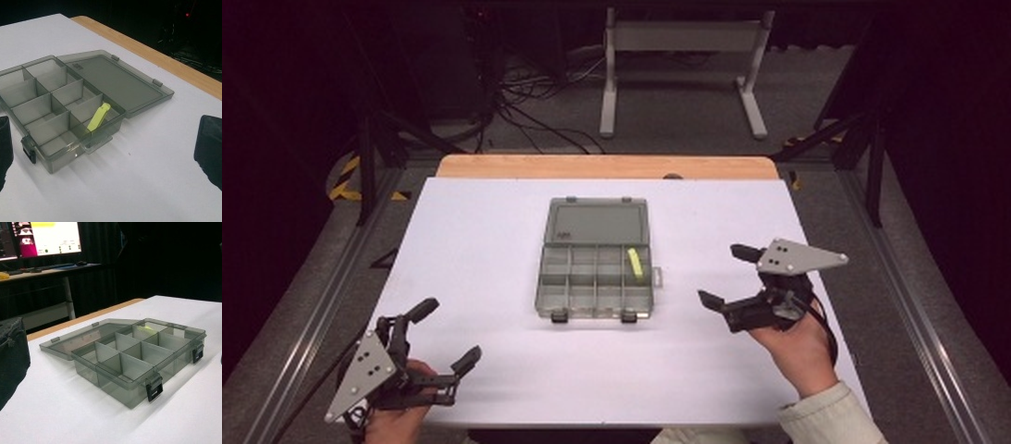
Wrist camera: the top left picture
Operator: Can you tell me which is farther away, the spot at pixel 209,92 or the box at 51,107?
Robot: The spot at pixel 209,92
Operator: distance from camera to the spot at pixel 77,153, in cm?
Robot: Approximately 26.1 centimeters
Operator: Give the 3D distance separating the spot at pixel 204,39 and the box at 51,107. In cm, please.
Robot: Approximately 178.9 centimeters
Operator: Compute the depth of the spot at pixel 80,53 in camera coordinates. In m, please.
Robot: Approximately 0.431 meters
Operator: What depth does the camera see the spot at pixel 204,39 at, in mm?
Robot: Approximately 1765 millimeters
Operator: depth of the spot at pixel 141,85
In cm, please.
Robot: Approximately 40.2 centimeters
